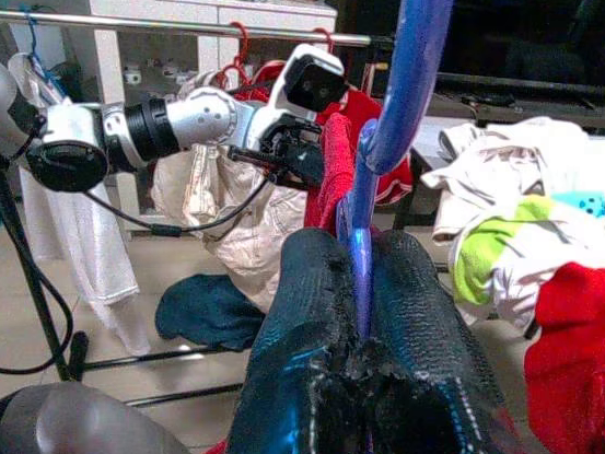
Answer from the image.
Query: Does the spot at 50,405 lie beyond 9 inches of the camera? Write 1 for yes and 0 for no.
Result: 1
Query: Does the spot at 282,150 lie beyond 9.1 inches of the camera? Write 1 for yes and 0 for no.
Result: 1
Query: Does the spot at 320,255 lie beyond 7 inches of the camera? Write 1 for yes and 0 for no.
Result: 0
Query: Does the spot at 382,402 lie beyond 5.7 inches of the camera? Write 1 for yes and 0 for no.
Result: 0
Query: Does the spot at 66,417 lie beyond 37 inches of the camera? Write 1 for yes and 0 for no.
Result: 0
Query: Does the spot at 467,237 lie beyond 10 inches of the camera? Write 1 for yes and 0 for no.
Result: 1
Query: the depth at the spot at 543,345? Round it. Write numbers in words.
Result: Twenty inches
